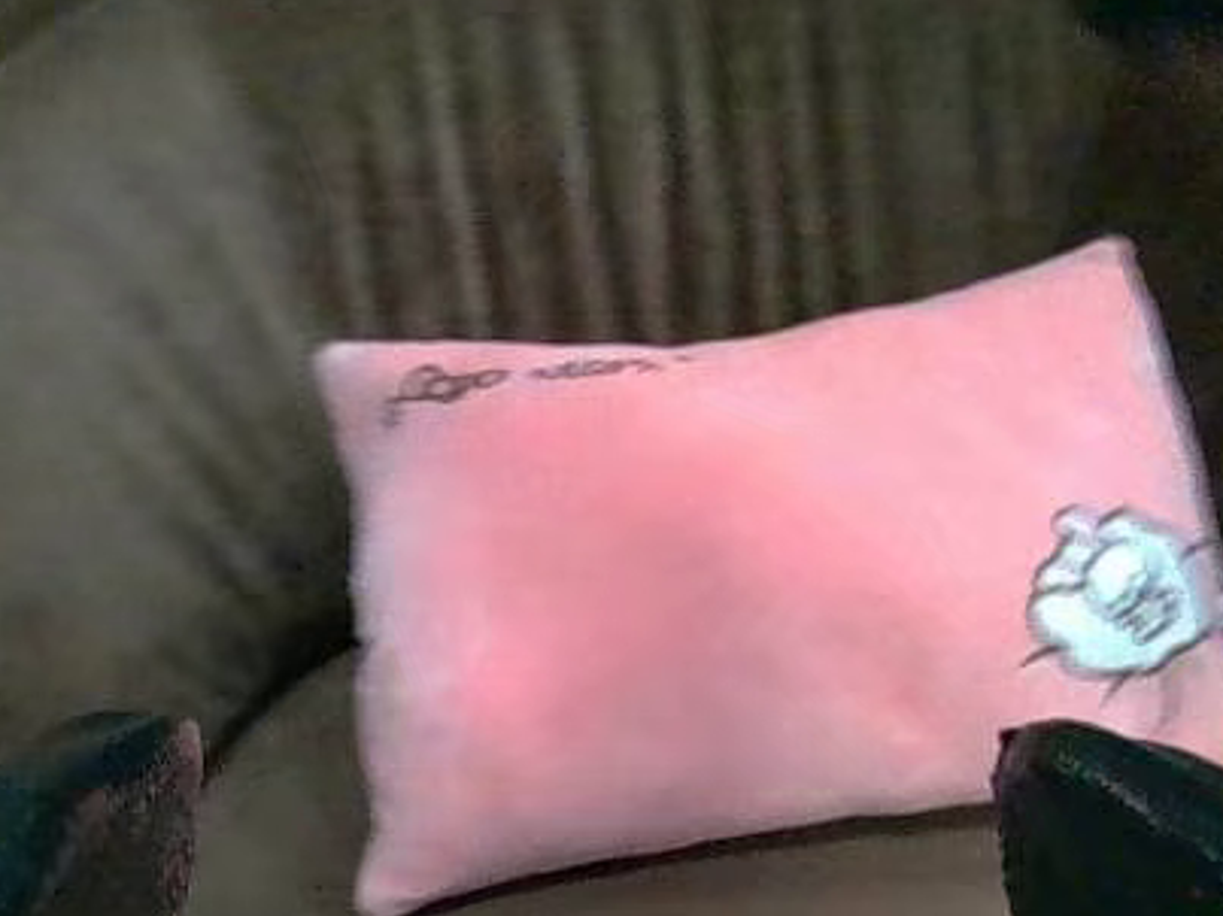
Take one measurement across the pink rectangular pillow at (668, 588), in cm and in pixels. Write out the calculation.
Actual size ≈ 36.7 cm
Opposite edges: (359, 633), (1212, 509)
Size in the image = √((1212 - 359)² + (633 - 509)²) = 862 px
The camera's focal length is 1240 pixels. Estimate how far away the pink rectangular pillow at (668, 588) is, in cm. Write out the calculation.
Distance from the camera = focal length · actual size / size in the image = 1240 · 36.7 / 862 = 52.8 cm
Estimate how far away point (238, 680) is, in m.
0.628
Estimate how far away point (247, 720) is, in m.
0.643
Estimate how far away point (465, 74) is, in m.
0.578
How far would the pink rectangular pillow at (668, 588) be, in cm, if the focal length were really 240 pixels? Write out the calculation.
Distance from the camera = focal length · actual size / size in the image = 240 · 36.7 / 862 = 10.2 cm
